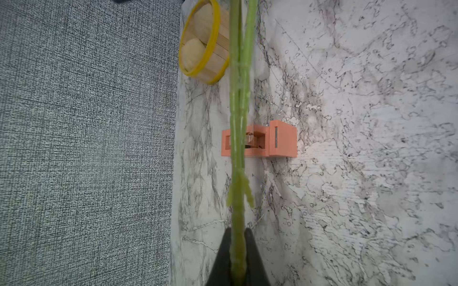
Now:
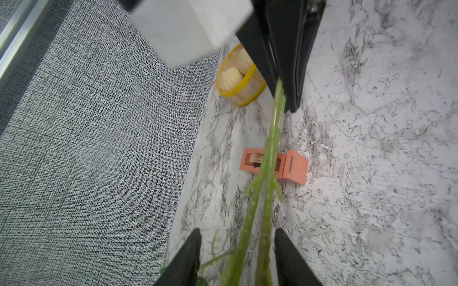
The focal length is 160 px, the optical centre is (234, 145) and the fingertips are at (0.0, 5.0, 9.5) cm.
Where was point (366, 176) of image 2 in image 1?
[366, 130]
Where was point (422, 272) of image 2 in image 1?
[448, 229]
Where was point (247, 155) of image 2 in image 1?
[226, 138]
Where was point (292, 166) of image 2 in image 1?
[278, 139]
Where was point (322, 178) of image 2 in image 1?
[315, 144]
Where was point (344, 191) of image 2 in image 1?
[343, 154]
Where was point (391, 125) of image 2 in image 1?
[388, 60]
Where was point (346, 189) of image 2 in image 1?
[344, 150]
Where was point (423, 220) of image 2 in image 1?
[442, 169]
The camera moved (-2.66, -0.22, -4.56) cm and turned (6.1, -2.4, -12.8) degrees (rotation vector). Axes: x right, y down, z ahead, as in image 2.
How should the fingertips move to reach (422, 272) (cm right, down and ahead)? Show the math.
In image 1: (448, 229)
Lens distortion: small, but non-square pixels can throw off triangulation
Depth by eye ≈ 16.4 cm
Right of the camera ≈ 19.4 cm
Down from the camera ≈ 12.2 cm
From the fingertips = (right, down, depth) - fingertips = (19.4, 12.2, 16.4) - (0.0, 5.0, 9.5) = (19.4, 7.2, 6.9) cm
Is that point where the fingertips would close? no
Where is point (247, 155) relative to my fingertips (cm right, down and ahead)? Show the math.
In image 1: (226, 138)
Lens distortion: small
Without the rotation = (226, 138) rotated by (-6.1, 2.4, 12.8) degrees = (233, 154)
Shift in x = 233 - 247 = -14 px
Pixels from centre = 233 - 234 = -1 px
Depth = (focal length * move right - pixels from centre * move ahead) / shift = (160 * (-2.66) - (-1) * (-4.56)) / (-14) = (-425.6 - 4.56) / (-14) = -430.16 / (-14) = 30.7 cm
Right of the camera ≈ 2.6 cm
Down from the camera ≈ 1.8 cm
From the fingertips = (right, down, depth) - fingertips = (2.6, 1.8, 30.7) - (0.0, 5.0, 9.5) = (2.6, -3.2, 21.2) cm
Is that point where the fingertips would close? no
